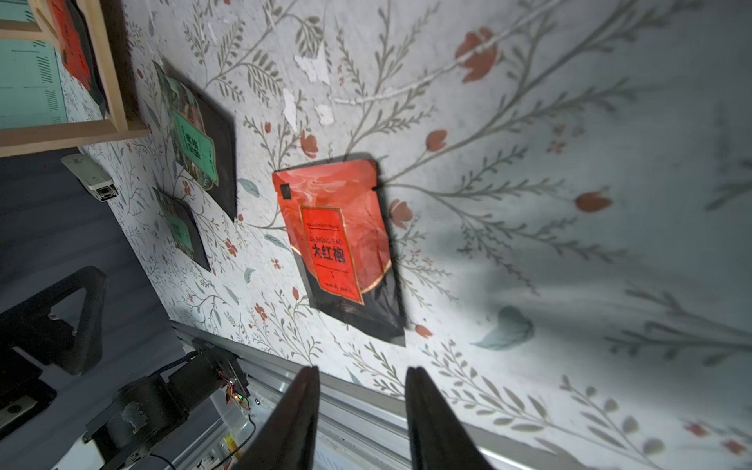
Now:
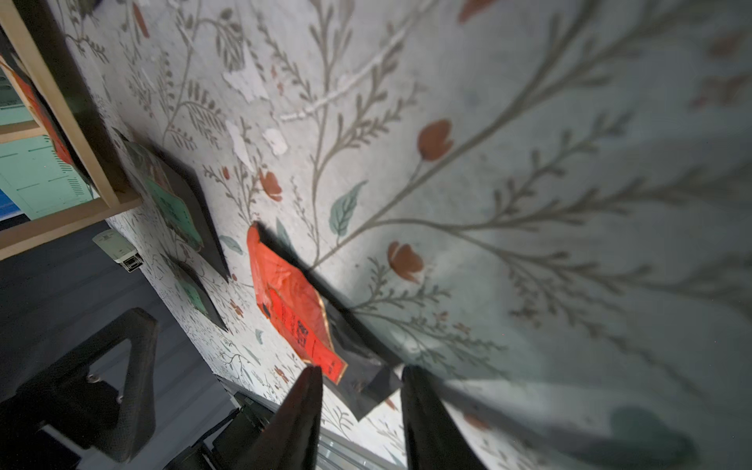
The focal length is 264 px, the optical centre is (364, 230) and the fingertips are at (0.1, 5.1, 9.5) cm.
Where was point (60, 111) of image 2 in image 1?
[96, 29]
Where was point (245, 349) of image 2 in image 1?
[225, 289]
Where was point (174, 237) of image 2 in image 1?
[178, 173]
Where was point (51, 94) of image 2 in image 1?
[93, 12]
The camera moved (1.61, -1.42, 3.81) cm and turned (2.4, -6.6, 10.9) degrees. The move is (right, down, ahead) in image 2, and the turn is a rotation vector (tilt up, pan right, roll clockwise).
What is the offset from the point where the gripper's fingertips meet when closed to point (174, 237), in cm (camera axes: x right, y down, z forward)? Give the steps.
In image 1: (178, 173)
Lens distortion: small
With the camera's turn undone = (178, 173) rotated by (-2.4, 6.6, -10.9) degrees = (215, 219)
Parallax in x = 215 - 174 = 41 px
Pixels from centre = 215 - 364 = -149 px
Depth = (focal length · move right - pixels from centre · move ahead) / parallax = (264 · 1.61 - (-149) · 3.81) / 41 = (425.04 - (-567.69)) / 41 = 992.73 / 41 = 24.2 cm
Right of the camera = (x - centre x) · depth / focal length = (174 - 364) · 24.2 / 264 = -17.4 cm
Down from the camera = (y - centre y) · depth / focal length = (237 - 230) · 24.2 / 264 = 0.6 cm
Offset = (right, down, depth) - fingertips = (-17.4, 0.6, 24.2) - (0.1, 5.1, 9.5) = (-17.5, -4.5, 14.7) cm
Between the fingers? no
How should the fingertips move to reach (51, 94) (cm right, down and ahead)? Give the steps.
In image 1: (93, 12)
Lens distortion: small
With the camera's turn undone = (93, 12) rotated by (-2.4, 6.6, -10.9) degrees = (126, 96)
Parallax in x = 126 - 51 = 75 px
Pixels from centre = 126 - 364 = -238 px
Depth = (focal length · move right - pixels from centre · move ahead) / parallax = (264 · 1.61 - (-238) · 3.81) / 75 = (425.04 - (-906.78)) / 75 = 1331.82 / 75 = 17.8 cm
Right of the camera ≈ -21.2 cm
Down from the camera ≈ -8.5 cm
Offset = (right, down, depth) - fingertips = (-21.2, -8.5, 17.8) - (0.1, 5.1, 9.5) = (-21.3, -13.6, 8.3) cm
Between the fingers? no
